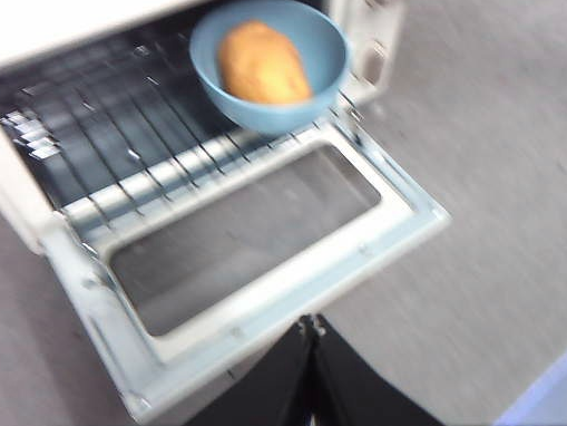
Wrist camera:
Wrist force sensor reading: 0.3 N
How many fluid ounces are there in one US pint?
There are 16 US fluid ounces in one US pint.

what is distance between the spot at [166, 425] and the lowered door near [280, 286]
About 12.9 cm

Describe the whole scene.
A small white toaster oven stands on a grey surface with its door lowered. A bowl holding a potato-like item sits at the oven's opening, on the wire rack. A dark gripper reaches in from the bottom of the view.

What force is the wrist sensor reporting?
0.3 N

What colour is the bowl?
Blue

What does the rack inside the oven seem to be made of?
It seems to be made of metal wire.

